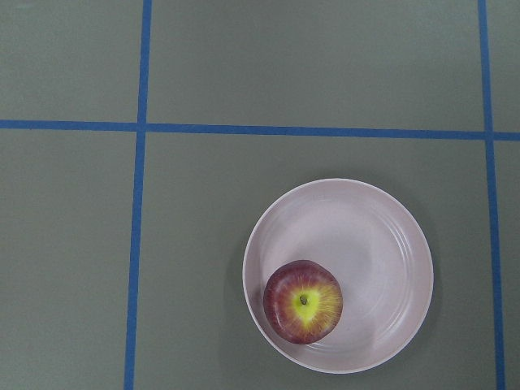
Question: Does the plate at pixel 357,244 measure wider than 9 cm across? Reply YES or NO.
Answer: YES

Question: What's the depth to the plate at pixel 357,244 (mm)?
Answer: 418 mm

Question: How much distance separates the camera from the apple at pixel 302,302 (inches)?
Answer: 13.6 in

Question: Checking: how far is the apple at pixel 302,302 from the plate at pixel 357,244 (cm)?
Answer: 10.9 cm

